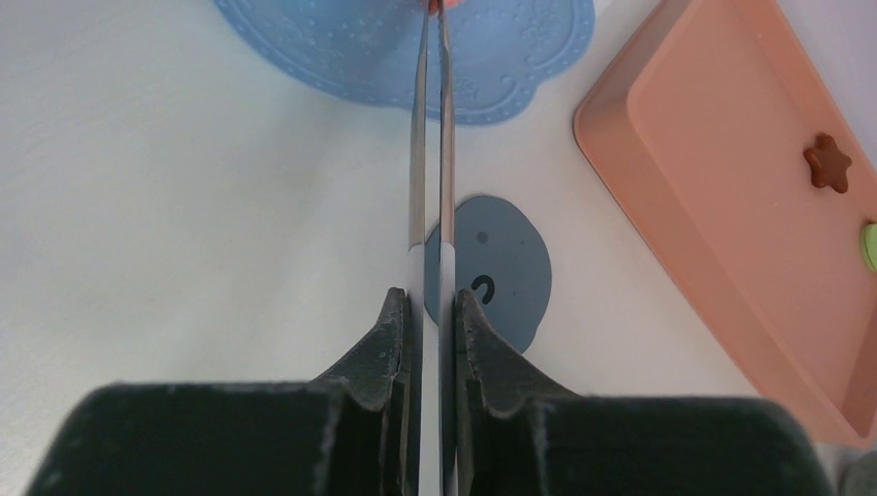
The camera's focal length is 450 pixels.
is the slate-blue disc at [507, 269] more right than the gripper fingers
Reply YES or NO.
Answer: YES
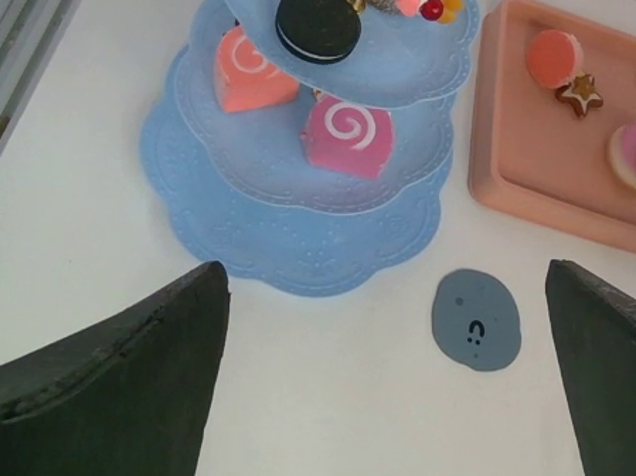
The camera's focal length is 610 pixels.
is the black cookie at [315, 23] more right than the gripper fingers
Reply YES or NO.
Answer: NO
